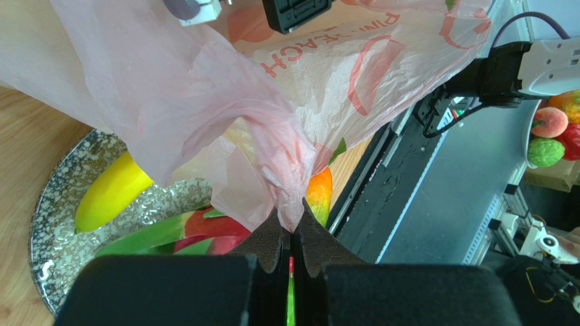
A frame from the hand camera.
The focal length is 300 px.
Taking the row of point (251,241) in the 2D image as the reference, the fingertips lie above it.
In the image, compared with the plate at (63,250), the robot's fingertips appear higher.
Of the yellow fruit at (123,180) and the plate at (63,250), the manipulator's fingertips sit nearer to the yellow fruit.
